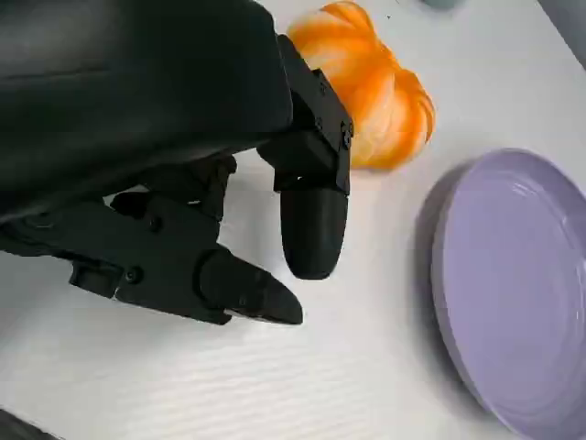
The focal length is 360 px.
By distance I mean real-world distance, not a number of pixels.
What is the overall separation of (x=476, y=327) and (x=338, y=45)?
0.653 feet

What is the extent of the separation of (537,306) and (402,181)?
149 mm

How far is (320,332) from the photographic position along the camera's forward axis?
19.6 cm

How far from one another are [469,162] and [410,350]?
148 millimetres

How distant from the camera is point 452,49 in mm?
289

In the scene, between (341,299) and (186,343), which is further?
(341,299)

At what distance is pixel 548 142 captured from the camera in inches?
12.72

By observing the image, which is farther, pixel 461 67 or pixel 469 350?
pixel 461 67

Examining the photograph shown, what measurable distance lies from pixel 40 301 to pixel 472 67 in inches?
13.09

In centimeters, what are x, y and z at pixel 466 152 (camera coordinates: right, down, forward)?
(12.8, -5.2, 27.3)

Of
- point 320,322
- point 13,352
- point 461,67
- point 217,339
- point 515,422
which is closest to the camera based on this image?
point 13,352

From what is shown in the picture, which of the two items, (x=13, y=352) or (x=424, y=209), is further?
(x=424, y=209)

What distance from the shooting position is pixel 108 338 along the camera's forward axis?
0.154 meters

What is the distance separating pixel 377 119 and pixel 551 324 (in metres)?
0.221

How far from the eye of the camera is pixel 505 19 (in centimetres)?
33.1

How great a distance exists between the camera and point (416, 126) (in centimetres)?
20.3

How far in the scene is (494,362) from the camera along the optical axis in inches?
9.52

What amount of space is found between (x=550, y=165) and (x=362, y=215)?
15.8 centimetres

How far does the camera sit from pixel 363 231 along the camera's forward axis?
0.722 ft

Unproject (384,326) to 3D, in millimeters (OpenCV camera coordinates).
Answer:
(51, 63, 213)

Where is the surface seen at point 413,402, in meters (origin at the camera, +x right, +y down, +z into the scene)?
(0.069, 0.108, 0.212)

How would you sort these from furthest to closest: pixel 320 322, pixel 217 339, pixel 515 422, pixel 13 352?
pixel 515 422, pixel 320 322, pixel 217 339, pixel 13 352

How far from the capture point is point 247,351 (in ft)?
0.583
